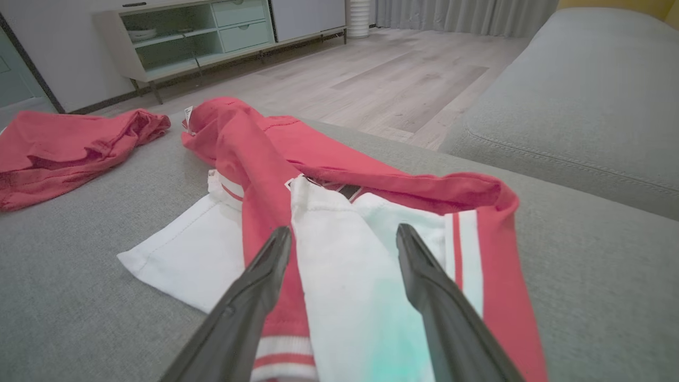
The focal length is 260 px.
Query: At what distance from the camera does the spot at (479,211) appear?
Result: 6.1 inches
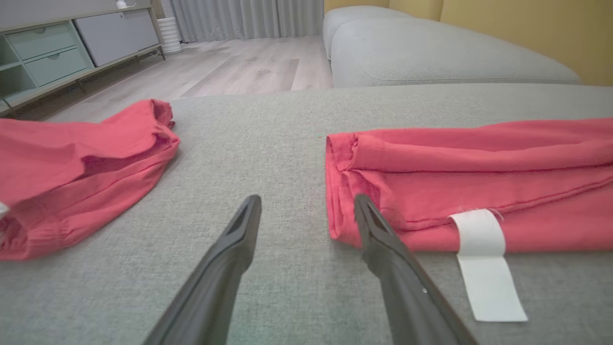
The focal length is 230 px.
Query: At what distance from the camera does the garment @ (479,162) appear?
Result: 6.2 inches
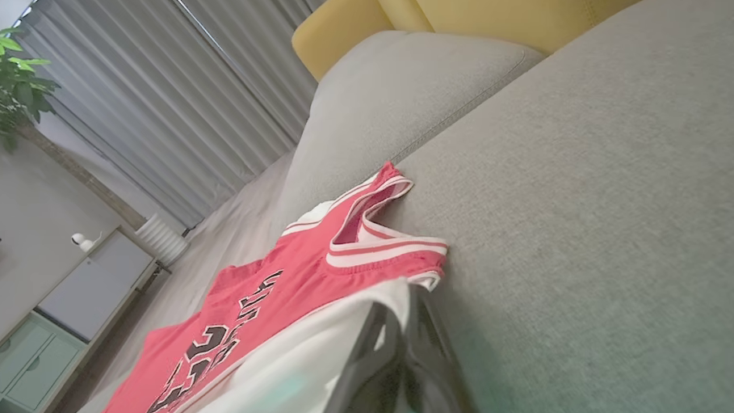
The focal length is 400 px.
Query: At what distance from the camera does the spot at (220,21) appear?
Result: 137.6 inches
